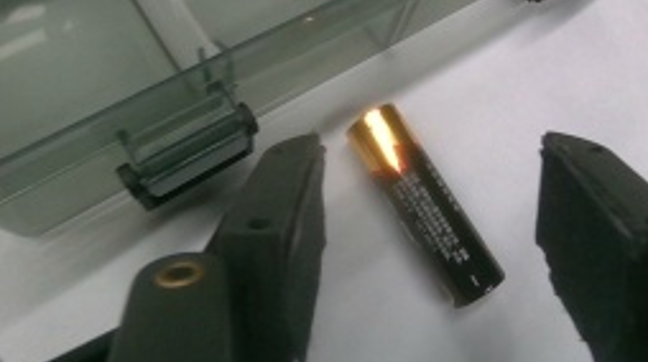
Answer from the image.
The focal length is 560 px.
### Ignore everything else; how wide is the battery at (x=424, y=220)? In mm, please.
roughly 13 millimetres

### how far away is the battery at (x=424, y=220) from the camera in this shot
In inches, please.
roughly 5.0 inches

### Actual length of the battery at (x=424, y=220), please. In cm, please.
roughly 5.0 centimetres

